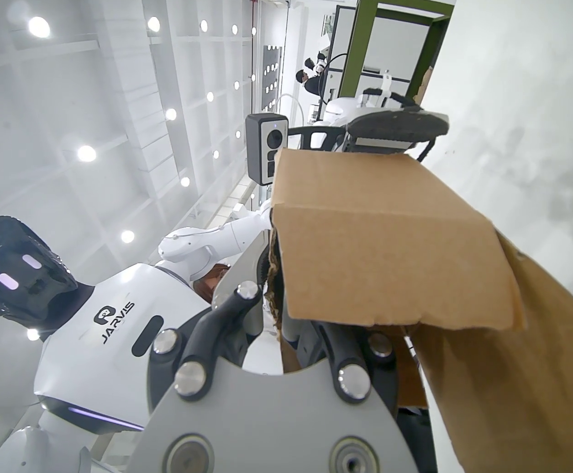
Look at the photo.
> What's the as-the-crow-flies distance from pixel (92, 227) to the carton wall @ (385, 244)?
446.7 centimeters
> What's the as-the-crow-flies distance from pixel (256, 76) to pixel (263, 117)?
719.0 centimeters
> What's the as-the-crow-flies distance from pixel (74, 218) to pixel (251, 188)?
410.6 centimeters
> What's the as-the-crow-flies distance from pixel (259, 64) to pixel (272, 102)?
101.0 centimeters
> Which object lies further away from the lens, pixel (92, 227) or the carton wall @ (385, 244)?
pixel (92, 227)
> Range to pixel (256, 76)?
580.6 centimeters
